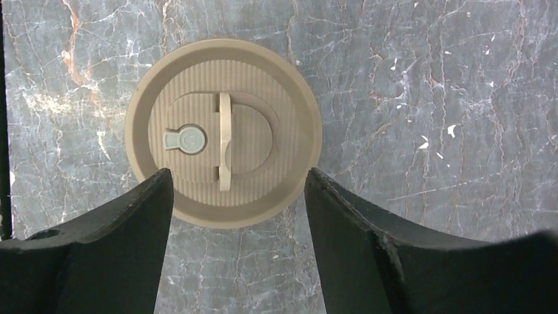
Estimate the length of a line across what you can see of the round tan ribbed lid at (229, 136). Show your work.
Actual span: about 11.3 cm
Endpoints: (156, 63), (293, 200)
Span in the image = sqrt((293 - 156)^2 + (200 - 63)^2) = 194 px
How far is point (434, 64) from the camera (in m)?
0.247
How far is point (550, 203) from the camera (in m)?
0.287
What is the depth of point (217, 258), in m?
0.283
